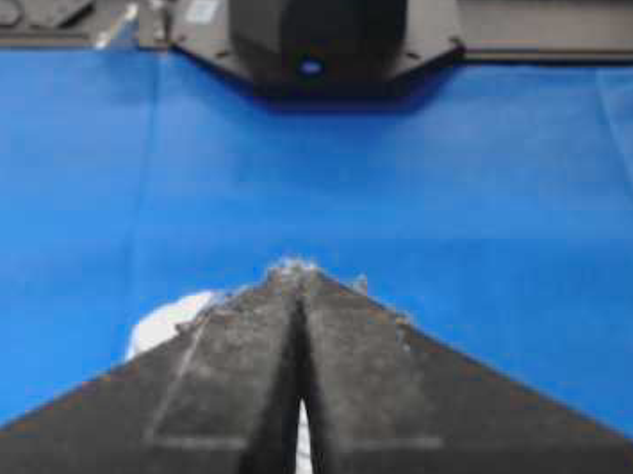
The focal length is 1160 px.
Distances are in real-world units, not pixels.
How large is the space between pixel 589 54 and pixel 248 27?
251mm

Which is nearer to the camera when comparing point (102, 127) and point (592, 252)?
point (592, 252)

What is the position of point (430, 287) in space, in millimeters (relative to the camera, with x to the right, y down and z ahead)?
(60, 27, 614)

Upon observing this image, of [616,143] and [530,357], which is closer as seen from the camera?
[530,357]

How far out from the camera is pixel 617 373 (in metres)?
0.557

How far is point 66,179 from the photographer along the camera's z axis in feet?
2.321

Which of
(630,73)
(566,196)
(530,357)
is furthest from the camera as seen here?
(630,73)

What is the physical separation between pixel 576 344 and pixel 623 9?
1.485ft

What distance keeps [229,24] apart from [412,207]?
270mm

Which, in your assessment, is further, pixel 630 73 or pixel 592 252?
pixel 630 73

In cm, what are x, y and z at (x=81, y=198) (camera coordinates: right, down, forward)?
(-14.0, -2.3, 69.0)

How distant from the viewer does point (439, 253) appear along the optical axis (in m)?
0.641

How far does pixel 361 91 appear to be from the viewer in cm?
79.4

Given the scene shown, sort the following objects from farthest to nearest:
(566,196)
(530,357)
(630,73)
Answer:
(630,73) > (566,196) > (530,357)

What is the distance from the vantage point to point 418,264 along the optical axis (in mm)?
633

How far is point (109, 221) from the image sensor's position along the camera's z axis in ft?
2.191

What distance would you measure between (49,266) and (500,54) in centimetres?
39.5

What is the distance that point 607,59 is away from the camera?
0.850m

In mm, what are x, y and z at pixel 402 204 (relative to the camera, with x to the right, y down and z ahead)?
(50, -19, 682)

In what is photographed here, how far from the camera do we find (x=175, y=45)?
0.849 m

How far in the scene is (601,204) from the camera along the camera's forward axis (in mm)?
681

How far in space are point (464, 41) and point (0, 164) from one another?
37.3 cm

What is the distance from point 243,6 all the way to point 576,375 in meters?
0.413
